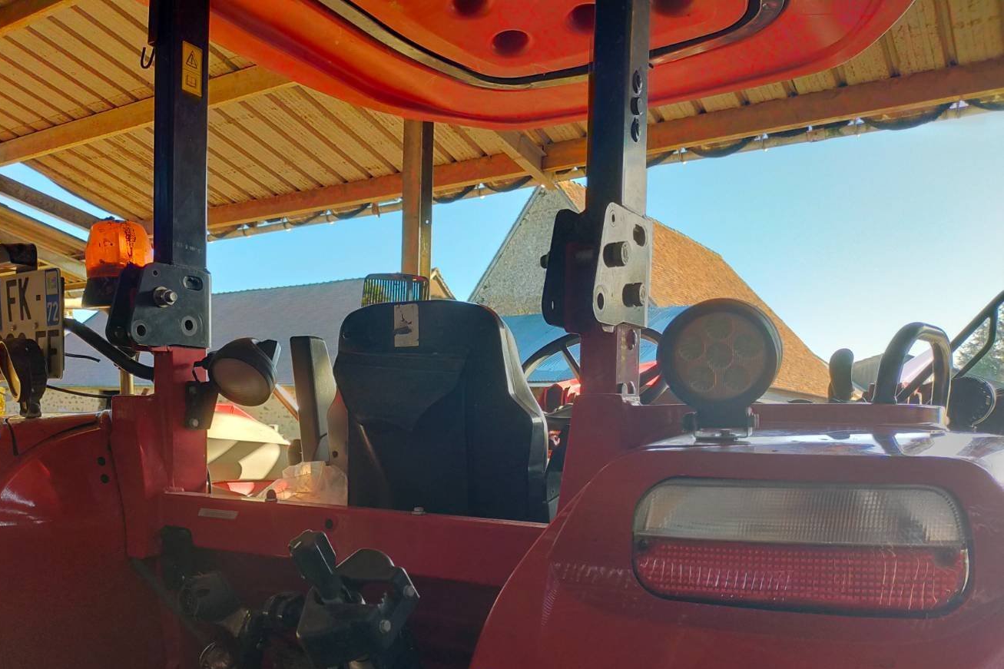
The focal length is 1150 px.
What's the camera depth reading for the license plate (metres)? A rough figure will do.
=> Its depth is about 1.9 metres.
